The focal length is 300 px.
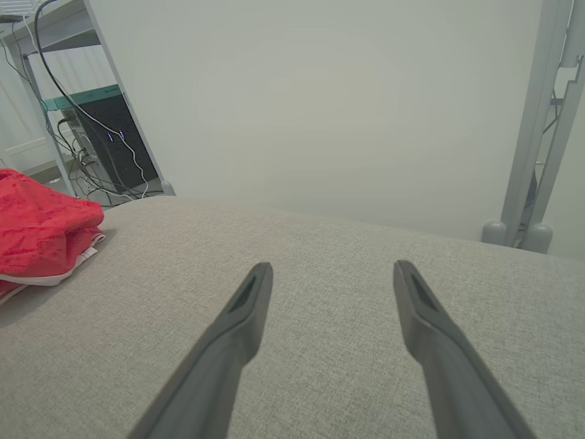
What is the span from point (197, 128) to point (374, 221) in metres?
0.519

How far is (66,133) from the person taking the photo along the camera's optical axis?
5.326 ft

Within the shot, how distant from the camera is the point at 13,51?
127.8cm

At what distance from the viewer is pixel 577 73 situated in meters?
0.371

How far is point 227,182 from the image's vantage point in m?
0.870

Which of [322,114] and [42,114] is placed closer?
[322,114]

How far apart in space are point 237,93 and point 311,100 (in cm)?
18.7

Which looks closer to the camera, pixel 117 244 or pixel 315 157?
pixel 117 244

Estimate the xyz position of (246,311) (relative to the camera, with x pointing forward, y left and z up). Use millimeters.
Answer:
(84, 13, -26)

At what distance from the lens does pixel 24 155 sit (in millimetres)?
2044

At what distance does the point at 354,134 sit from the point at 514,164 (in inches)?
11.29

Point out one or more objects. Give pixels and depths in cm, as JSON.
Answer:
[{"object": "garment", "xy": [6, 231], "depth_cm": 30.8}]

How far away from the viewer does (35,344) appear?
259 mm

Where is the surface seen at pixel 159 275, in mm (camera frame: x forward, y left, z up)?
(313, 133, -57)

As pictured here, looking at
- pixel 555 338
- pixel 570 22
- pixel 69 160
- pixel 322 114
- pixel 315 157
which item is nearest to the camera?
pixel 555 338

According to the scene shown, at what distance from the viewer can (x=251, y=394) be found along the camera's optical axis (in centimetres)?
17.4

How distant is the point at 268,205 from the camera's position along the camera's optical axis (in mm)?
820

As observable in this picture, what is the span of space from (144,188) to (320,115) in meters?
1.310
